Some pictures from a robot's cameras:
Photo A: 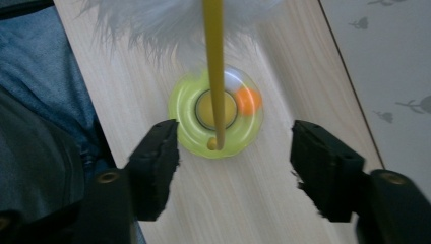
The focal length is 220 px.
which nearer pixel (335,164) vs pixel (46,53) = pixel (335,164)
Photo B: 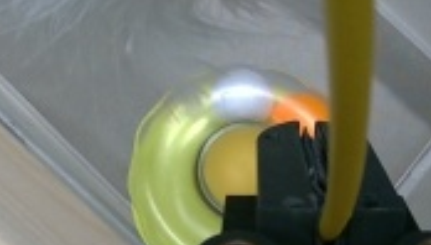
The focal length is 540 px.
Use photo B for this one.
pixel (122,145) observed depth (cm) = 43.9
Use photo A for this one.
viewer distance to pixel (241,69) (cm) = 25.1
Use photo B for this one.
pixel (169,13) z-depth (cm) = 45.8
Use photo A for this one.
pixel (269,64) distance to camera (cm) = 25.4
